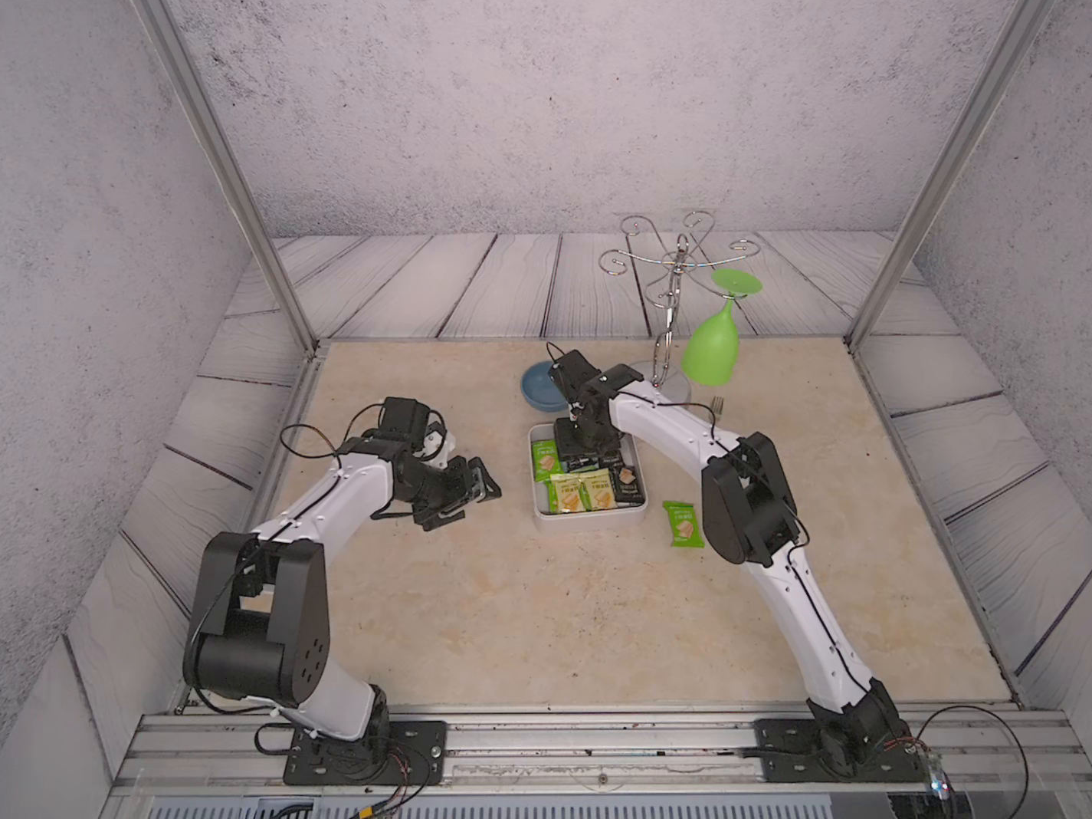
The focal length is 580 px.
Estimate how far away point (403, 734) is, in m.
0.758
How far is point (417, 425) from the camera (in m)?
0.768
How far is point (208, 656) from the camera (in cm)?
45.0
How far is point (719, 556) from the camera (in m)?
0.675
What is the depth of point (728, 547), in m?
0.647
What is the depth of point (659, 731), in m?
0.771
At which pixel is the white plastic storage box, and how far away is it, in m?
(632, 518), 0.955 m
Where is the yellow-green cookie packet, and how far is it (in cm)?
(570, 498), 95.9 cm
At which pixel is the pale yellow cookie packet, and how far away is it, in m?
(596, 487), 0.971 m
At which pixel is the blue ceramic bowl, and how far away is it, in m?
(540, 387), 1.136 m
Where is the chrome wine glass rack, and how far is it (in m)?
(673, 263), 0.905 m
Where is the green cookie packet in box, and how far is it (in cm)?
(546, 455), 101.2 cm
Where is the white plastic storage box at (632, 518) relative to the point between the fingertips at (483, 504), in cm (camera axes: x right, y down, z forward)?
23.9, 3.4, 6.1
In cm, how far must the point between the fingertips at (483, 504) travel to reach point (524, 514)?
10.4
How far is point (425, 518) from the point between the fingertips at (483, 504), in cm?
10.8
